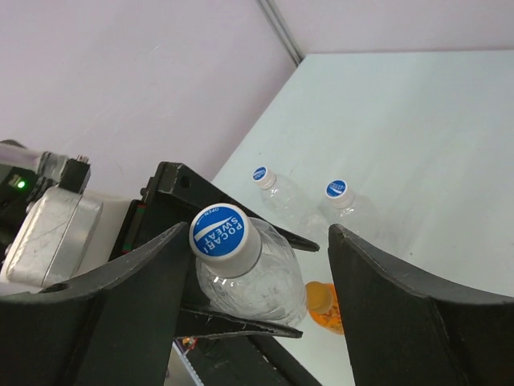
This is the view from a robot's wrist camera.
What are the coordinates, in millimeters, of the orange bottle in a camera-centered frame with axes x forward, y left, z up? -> 423, -84, -139
